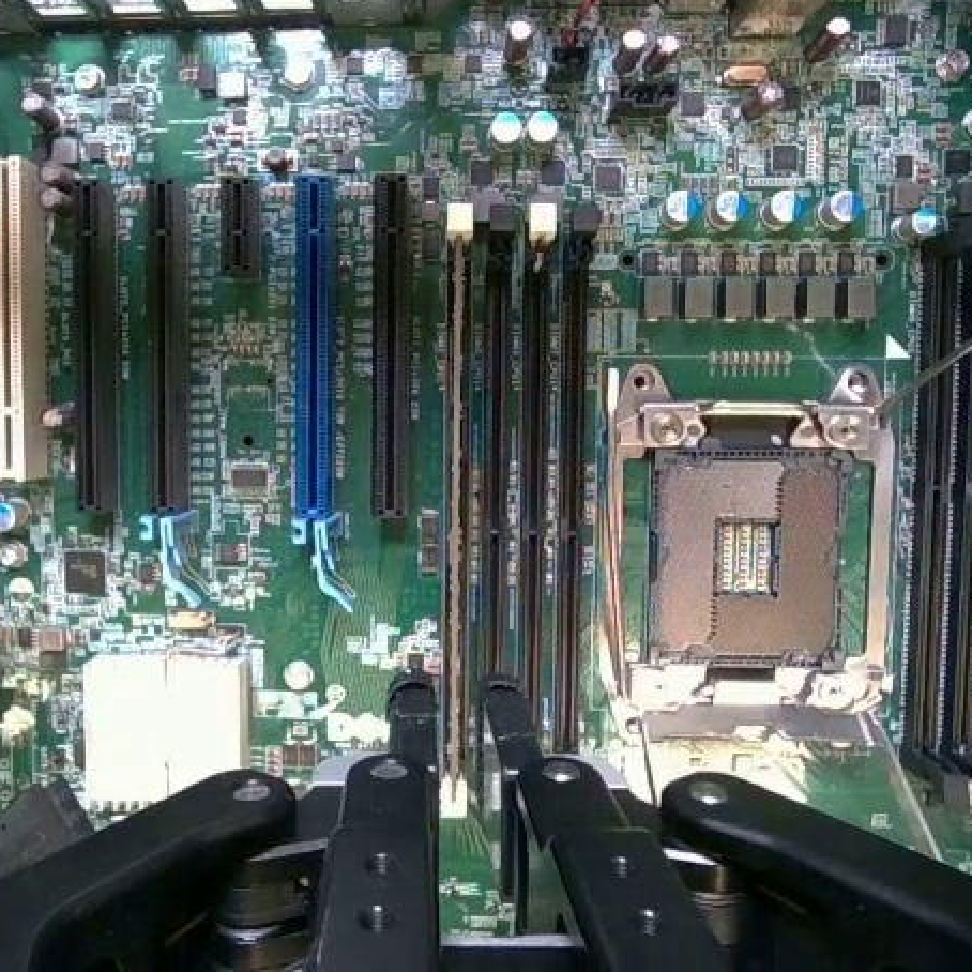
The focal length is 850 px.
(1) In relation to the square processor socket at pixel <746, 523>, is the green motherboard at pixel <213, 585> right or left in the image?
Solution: left
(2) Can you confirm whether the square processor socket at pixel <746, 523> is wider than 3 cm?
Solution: yes
